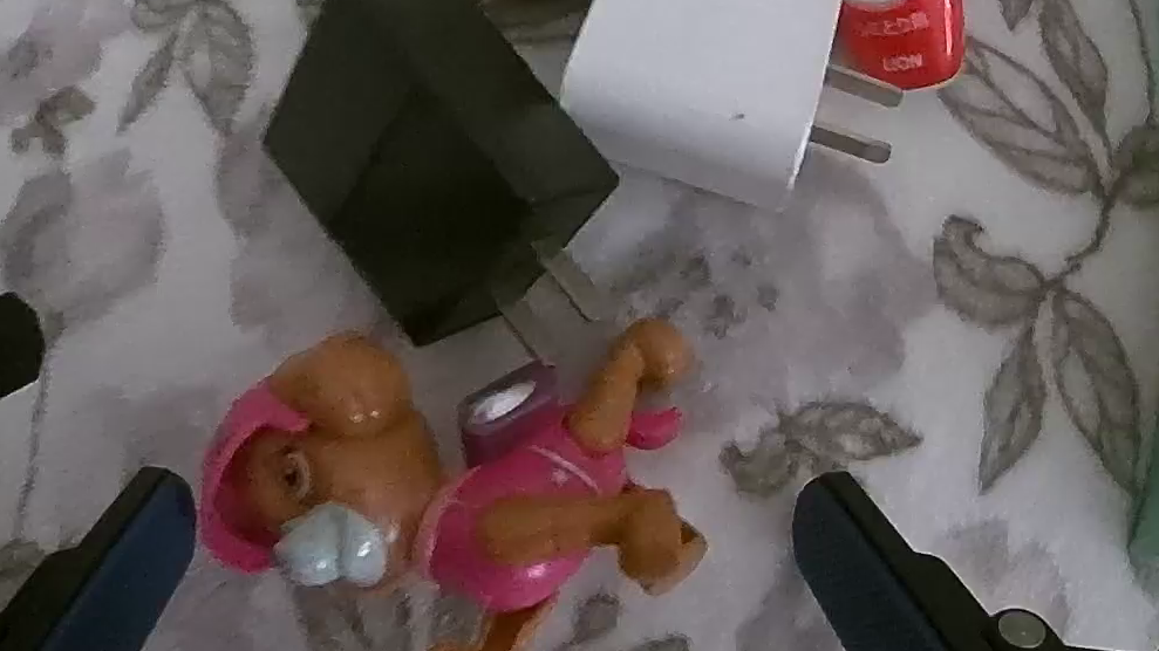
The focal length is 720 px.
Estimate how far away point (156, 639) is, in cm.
12.9
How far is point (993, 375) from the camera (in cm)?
10.8
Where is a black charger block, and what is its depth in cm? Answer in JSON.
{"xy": [414, 131], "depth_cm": 10.6}
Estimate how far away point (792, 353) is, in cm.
11.9
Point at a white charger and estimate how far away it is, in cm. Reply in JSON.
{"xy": [694, 79], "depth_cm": 11.0}
